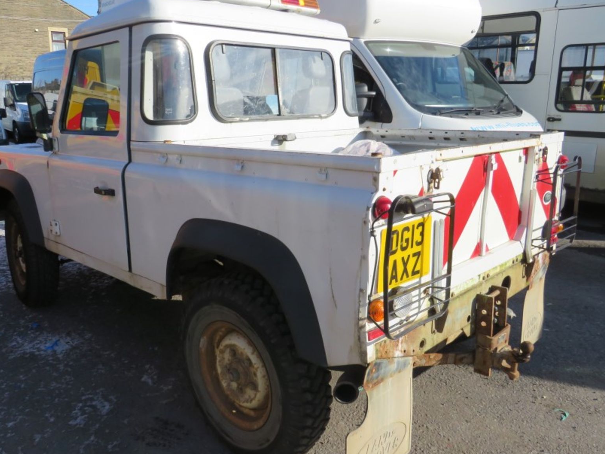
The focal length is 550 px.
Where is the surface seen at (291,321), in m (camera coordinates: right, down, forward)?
(-0.05, 0.40, 2.29)

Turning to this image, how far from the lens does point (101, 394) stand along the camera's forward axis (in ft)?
11.2

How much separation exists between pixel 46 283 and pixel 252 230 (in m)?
2.80

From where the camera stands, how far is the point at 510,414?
3.24 meters

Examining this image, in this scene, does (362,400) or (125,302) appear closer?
(362,400)

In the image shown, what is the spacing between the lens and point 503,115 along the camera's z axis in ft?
20.3

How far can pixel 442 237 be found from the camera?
238 cm

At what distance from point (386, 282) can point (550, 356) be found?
252cm

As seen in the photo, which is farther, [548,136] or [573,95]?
[573,95]

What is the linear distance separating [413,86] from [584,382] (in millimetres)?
3598

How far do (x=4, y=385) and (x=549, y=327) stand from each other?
3976 mm

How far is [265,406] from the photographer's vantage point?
2.68m

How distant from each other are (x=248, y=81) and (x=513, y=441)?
2.59 m

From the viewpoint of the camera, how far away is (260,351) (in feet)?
8.21

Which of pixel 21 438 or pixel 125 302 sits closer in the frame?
pixel 21 438

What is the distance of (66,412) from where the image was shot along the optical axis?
3222 millimetres

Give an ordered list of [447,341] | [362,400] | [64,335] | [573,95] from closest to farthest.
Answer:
[447,341] < [362,400] < [64,335] < [573,95]

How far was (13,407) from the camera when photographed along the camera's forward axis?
129 inches

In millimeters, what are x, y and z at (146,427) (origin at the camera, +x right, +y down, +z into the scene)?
(-885, 1136, 3083)

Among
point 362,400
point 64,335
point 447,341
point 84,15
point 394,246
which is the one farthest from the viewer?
point 84,15

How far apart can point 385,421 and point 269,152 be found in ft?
4.10

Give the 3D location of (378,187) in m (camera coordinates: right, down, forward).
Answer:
(0.28, -0.15, 2.02)

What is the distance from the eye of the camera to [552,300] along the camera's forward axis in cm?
489
